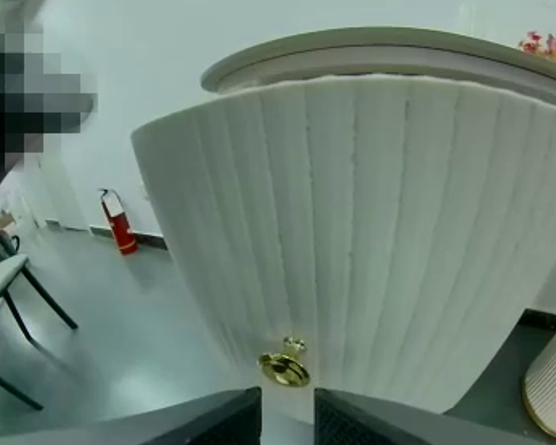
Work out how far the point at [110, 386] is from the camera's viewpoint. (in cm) Roughly 64.4cm.
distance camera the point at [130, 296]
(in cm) The camera is 112.0cm from the point at [130, 296].
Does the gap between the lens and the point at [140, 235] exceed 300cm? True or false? False
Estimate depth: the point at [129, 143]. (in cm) About 129.2cm from the camera.
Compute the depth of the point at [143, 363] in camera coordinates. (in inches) Close to 28.9in.
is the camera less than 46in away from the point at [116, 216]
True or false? False
